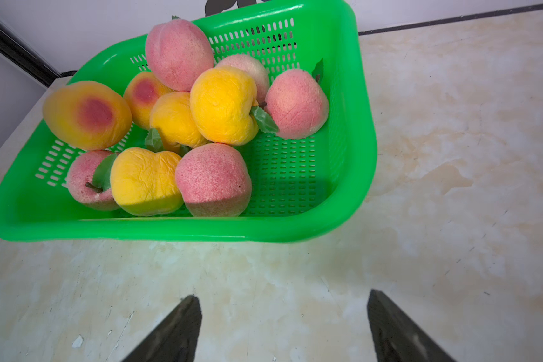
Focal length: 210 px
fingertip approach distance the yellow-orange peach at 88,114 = 0.175 m
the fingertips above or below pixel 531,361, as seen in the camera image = above
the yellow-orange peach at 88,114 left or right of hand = left
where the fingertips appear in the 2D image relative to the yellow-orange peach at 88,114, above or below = below
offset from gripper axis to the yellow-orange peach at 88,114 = left by 0.214 m, then up by 0.048 m
